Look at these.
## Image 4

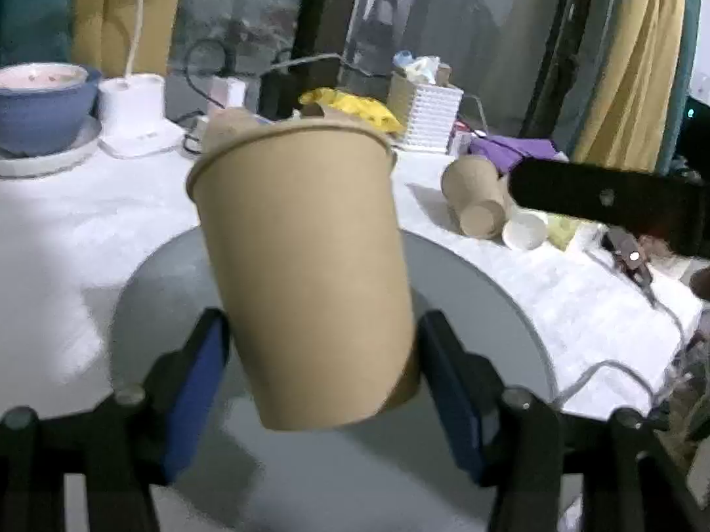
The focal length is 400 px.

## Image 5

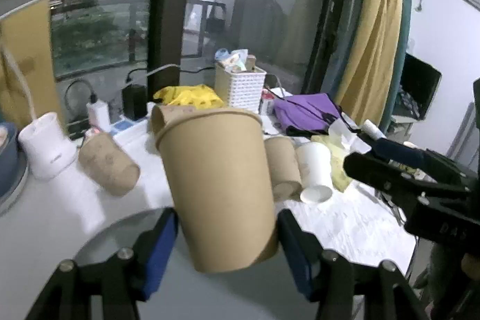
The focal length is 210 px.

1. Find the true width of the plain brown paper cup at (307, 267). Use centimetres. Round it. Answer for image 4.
Around 5 cm, I'd say.
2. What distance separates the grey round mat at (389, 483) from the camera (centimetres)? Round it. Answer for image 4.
Its depth is about 17 cm.
